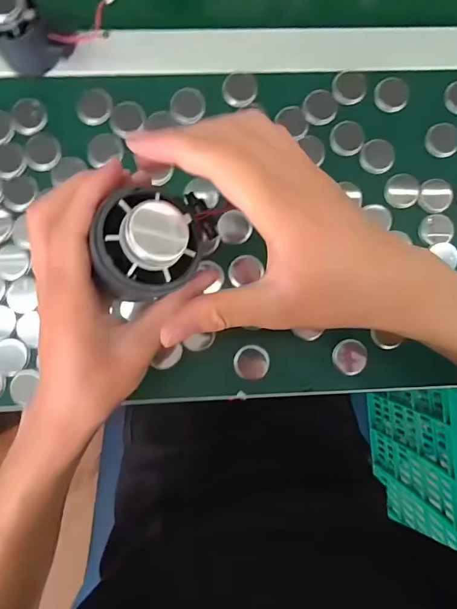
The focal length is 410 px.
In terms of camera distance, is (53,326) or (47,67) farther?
(47,67)

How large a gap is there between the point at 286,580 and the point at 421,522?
56.9 centimetres

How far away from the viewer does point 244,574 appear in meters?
0.465

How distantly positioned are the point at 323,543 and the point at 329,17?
118.8cm

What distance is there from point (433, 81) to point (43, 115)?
1.185 feet

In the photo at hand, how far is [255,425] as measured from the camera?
0.513 m

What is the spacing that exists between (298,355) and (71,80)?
1.055 feet

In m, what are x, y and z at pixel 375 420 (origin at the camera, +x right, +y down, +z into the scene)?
(0.387, 0.305, 1.080)

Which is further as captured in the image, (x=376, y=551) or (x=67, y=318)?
(x=376, y=551)

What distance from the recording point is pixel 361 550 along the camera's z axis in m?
0.443

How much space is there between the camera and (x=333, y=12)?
1053 millimetres

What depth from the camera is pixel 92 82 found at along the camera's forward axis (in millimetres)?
370

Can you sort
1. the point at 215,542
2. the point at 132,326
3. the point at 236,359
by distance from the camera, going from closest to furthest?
the point at 132,326 < the point at 236,359 < the point at 215,542

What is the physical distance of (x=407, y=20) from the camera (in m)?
0.990

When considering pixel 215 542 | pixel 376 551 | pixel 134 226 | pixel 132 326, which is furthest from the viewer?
pixel 215 542

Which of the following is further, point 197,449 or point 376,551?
point 197,449

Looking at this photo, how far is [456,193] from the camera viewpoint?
1.262 feet

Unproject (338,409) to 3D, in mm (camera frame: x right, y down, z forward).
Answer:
(129, 123, 480)

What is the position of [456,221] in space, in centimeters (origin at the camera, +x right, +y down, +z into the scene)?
(21.3, -7.8, 38.4)

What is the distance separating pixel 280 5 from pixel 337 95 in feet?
3.019

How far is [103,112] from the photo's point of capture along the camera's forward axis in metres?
0.372

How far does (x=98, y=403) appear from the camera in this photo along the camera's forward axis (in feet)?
0.745

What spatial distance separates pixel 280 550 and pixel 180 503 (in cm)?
12.6
